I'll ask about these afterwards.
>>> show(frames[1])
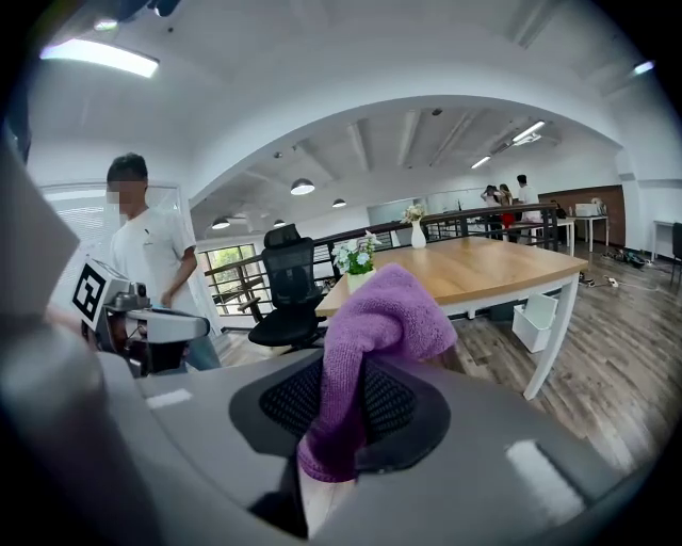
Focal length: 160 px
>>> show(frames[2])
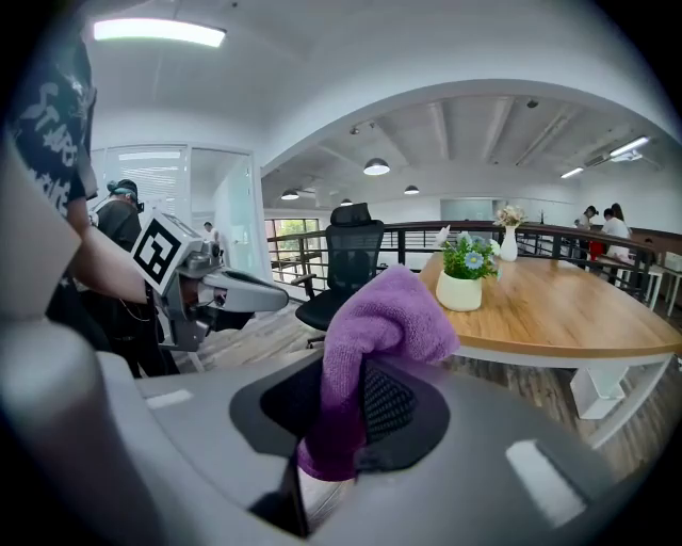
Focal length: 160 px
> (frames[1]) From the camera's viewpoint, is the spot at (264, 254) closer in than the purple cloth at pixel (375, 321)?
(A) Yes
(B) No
B
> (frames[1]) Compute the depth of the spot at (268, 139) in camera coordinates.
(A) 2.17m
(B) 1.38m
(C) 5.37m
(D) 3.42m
B
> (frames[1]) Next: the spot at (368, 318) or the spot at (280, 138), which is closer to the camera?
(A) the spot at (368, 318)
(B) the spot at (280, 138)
A
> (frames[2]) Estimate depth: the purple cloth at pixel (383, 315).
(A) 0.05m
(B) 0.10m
B
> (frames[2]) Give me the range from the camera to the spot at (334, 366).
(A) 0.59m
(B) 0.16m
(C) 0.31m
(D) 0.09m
D
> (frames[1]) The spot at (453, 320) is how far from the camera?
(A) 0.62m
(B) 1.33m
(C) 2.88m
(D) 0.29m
B
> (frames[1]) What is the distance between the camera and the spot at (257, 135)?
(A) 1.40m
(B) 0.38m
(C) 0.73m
A
